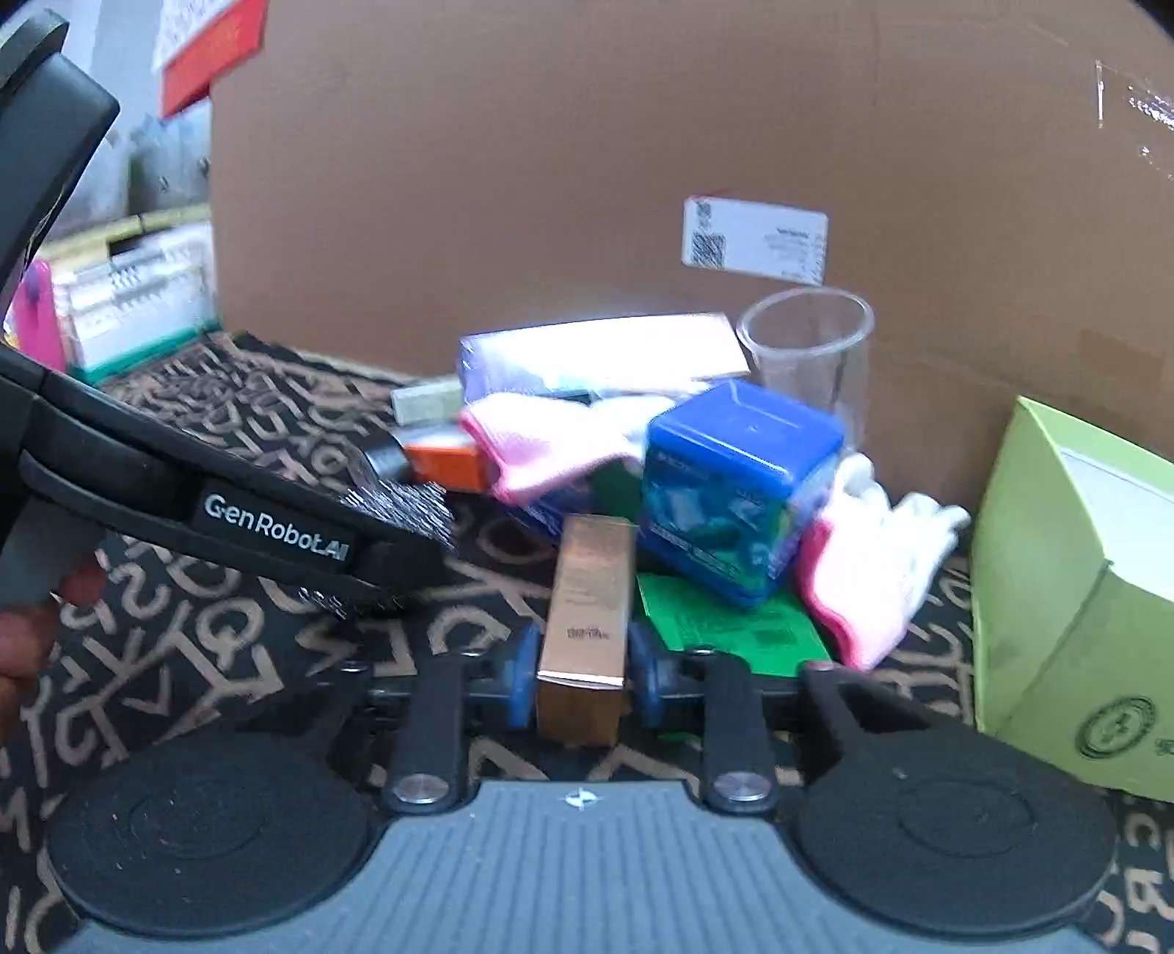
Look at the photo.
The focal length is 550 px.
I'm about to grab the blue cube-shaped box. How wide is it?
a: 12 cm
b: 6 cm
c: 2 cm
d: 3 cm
b
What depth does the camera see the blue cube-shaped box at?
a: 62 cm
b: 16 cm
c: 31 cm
b
